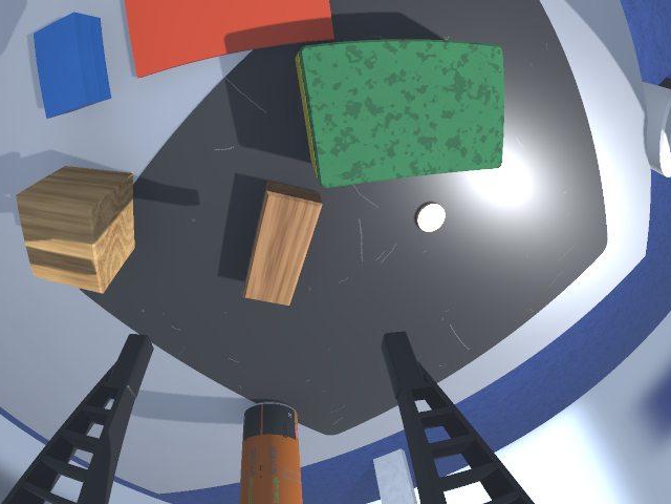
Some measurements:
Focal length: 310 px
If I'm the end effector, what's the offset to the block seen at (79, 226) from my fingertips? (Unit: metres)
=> 0.087 m left, 0.031 m up, 0.037 m forward
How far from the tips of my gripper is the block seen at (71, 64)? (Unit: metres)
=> around 0.154 m
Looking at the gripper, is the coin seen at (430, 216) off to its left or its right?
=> right
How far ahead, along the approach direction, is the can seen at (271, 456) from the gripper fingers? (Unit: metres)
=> around 0.026 m
